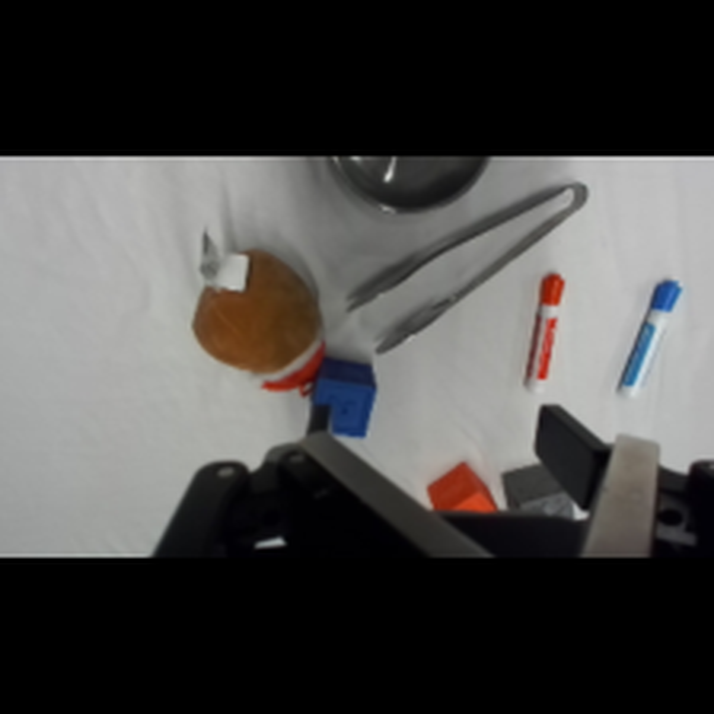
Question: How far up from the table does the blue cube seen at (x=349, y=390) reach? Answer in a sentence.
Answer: Its top is 4.6 cm up.

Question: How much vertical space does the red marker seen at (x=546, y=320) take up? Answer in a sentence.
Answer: It's 1.6 cm tall.

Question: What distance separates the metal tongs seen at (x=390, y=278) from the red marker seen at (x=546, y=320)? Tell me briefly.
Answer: About 16.1 cm, straight-line.

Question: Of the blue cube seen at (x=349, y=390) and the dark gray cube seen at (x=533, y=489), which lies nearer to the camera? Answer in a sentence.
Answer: The blue cube is closer to the camera.

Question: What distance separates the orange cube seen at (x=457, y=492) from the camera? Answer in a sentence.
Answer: That's 43.2 cm.

